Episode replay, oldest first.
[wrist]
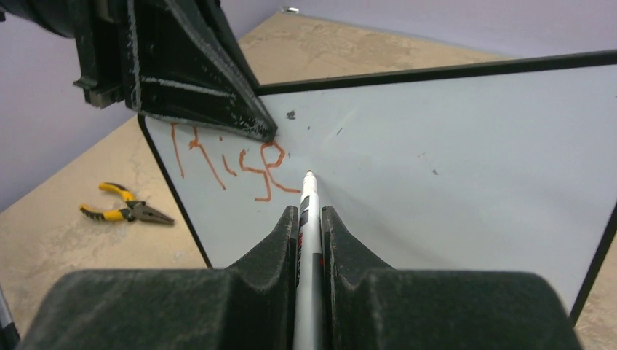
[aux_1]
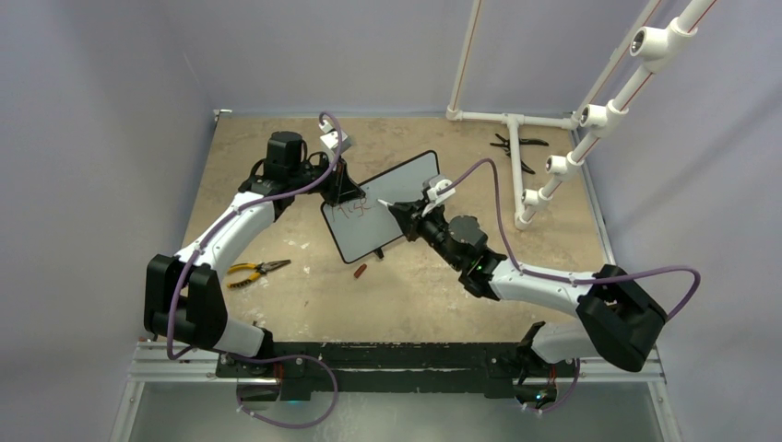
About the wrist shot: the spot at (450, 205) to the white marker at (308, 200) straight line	9.2 centimetres.
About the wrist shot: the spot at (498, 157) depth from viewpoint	16.9 centimetres.
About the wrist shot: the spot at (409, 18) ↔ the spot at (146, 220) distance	56.6 centimetres.
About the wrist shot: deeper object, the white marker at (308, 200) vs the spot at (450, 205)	The spot at (450, 205).
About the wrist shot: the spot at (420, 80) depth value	16.4 centimetres.
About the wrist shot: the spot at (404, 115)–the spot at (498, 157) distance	5.5 centimetres.
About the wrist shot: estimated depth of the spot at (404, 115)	17.4 centimetres.
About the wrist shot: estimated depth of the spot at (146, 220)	42.8 centimetres.
